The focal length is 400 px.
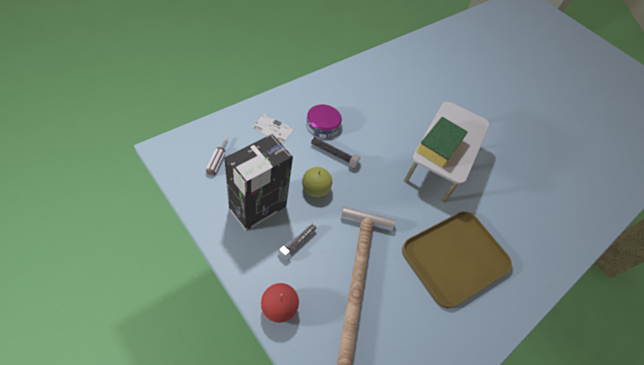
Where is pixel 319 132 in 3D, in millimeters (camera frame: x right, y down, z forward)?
(-6, -118, 957)

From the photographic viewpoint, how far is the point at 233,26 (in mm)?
2442

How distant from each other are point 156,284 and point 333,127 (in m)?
0.999

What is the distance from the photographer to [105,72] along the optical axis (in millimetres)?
2082

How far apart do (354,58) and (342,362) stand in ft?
2.692

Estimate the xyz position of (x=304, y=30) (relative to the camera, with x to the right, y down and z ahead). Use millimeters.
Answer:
(-111, -949, 2520)

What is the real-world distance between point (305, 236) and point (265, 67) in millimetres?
1681

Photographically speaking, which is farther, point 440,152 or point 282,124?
point 282,124

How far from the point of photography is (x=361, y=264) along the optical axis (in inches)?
30.49

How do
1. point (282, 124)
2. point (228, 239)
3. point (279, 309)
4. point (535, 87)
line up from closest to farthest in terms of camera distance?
point (279, 309) < point (228, 239) < point (282, 124) < point (535, 87)

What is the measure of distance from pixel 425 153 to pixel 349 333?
1.277 feet

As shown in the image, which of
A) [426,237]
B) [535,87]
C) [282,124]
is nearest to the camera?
[426,237]

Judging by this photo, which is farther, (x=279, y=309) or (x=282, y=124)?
(x=282, y=124)

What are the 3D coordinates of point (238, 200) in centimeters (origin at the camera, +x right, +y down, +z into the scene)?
(-15.5, 3.3, 74.7)

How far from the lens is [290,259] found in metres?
0.787

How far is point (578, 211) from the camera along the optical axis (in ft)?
3.147

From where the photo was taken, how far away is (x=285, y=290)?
2.263 ft

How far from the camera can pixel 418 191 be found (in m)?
0.925

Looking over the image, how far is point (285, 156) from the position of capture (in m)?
0.709

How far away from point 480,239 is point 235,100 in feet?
5.121

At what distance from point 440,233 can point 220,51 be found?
186.5cm

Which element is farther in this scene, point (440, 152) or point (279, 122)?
point (279, 122)

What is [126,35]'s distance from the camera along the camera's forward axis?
226.3 centimetres
